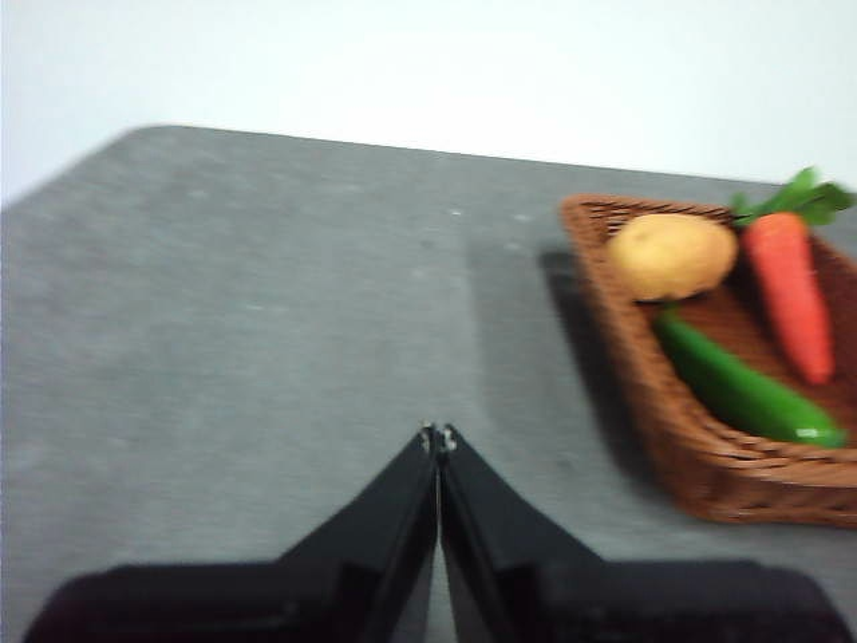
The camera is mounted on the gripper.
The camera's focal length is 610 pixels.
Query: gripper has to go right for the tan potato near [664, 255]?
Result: Yep
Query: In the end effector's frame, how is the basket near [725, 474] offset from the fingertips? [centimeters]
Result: The hand-frame displacement from the fingertips to the basket near [725, 474] is 11.3 cm to the right, 6.9 cm down and 8.9 cm forward.
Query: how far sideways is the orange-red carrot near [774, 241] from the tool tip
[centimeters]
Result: 22.9 cm to the right, more or less.
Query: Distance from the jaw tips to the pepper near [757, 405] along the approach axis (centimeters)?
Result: Roughly 15.3 cm ahead of the tips.
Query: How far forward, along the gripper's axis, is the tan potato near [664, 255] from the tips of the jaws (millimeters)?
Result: The tan potato near [664, 255] is 277 mm ahead.
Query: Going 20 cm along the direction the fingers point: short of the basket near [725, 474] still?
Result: Nope
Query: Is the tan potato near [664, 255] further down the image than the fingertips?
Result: Nope.
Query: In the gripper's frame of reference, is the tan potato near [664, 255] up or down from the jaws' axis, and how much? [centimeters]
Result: You'd move 2.7 cm down.
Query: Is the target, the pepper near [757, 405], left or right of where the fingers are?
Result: Right for the pepper near [757, 405].
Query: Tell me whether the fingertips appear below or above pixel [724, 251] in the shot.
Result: The fingertips appear below pixel [724, 251] in the shot.
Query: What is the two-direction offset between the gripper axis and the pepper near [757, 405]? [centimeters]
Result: Move the gripper 15.7 cm to the right and 7.2 cm down.
